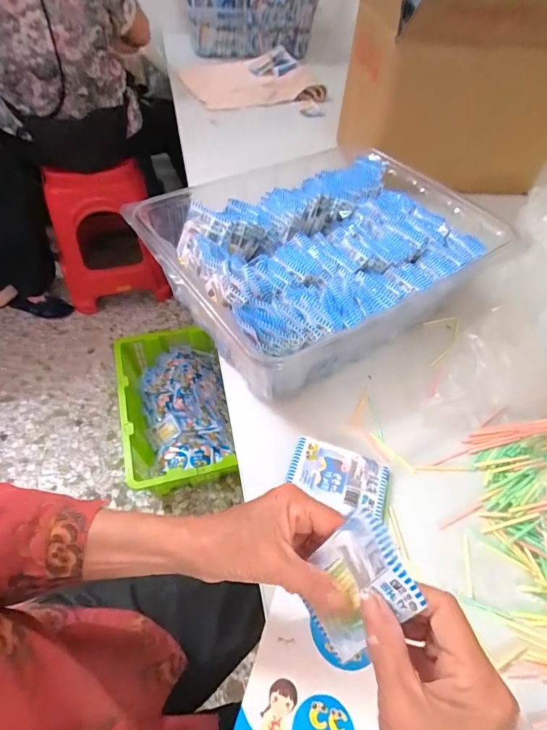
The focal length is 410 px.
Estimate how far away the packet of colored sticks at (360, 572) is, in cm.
27.0
